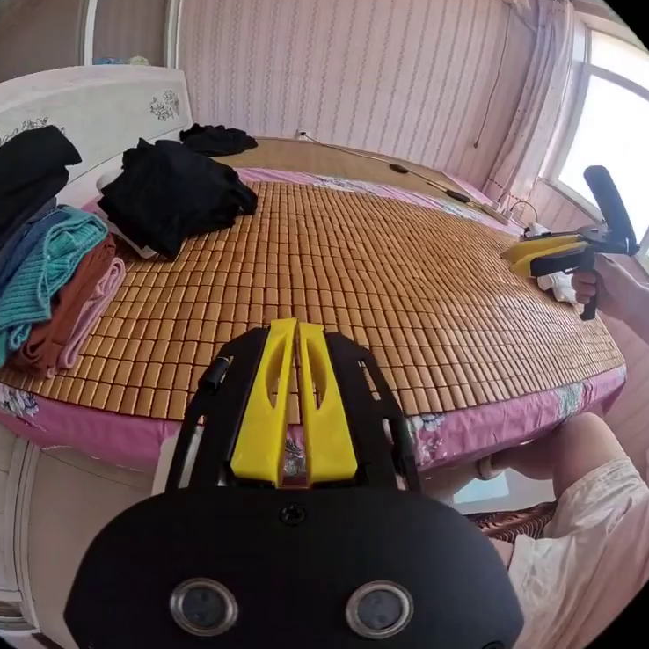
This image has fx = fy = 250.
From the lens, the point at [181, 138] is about 114.7 cm away.
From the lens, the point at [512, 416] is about 38.6 cm away.
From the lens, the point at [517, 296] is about 66.4 cm away.
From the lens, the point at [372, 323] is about 44.6 cm away.
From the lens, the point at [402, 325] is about 46.0 cm away.
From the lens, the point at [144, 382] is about 28.0 cm away.
